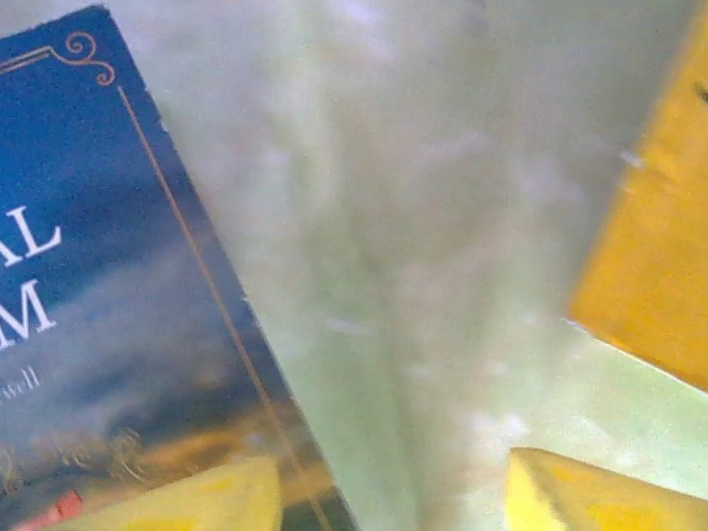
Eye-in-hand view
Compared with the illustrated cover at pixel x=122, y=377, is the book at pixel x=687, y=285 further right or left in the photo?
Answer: Right
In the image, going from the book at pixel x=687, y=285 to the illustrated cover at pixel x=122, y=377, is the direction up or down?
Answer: Down
